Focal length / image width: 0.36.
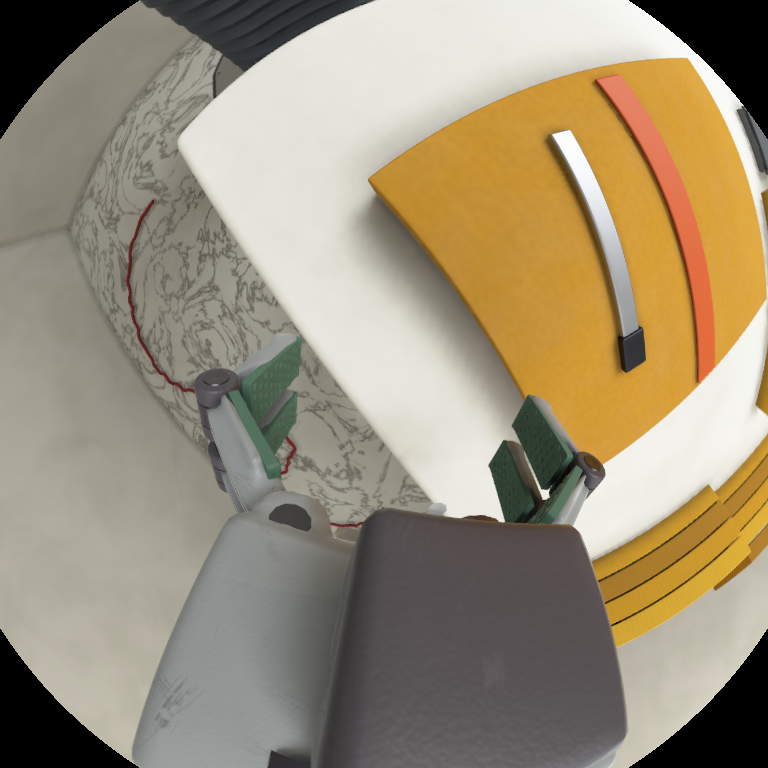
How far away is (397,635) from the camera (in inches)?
0.62

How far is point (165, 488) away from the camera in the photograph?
1040 mm

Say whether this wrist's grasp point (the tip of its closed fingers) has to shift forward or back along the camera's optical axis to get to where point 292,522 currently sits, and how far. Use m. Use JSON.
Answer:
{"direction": "back", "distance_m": 0.090}

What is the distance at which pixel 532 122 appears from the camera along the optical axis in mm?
89

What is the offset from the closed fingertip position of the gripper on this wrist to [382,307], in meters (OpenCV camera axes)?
(-0.013, -0.068, 0.059)

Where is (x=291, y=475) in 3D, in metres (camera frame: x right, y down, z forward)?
(-0.495, 0.489, 1.355)

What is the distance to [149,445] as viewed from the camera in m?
1.059

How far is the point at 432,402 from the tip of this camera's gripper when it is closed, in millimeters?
97

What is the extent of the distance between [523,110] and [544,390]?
7.26 inches

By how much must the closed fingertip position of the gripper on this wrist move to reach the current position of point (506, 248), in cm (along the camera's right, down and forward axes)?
(5.7, -8.9, -0.5)

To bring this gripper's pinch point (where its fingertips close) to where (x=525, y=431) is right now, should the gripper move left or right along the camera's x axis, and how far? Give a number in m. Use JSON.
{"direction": "right", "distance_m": 0.057}

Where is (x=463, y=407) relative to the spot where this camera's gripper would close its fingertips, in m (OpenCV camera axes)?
(0.056, 0.007, 0.092)

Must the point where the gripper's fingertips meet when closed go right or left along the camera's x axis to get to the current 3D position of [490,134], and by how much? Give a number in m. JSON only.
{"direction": "right", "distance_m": 0.047}

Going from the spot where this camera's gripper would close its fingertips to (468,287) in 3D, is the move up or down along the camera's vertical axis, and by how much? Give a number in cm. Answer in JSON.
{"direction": "up", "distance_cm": 6.7}

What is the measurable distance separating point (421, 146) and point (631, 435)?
11.22 inches

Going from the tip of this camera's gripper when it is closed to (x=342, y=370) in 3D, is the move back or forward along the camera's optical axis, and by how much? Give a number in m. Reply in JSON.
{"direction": "forward", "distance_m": 0.086}

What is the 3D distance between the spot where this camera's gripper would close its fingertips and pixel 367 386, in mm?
95

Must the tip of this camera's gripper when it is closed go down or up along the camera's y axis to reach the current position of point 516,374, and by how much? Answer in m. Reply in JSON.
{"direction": "up", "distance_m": 0.019}

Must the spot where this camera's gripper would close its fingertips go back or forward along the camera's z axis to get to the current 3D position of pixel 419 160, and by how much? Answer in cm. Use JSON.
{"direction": "back", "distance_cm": 2.3}

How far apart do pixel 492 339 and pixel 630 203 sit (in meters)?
0.144
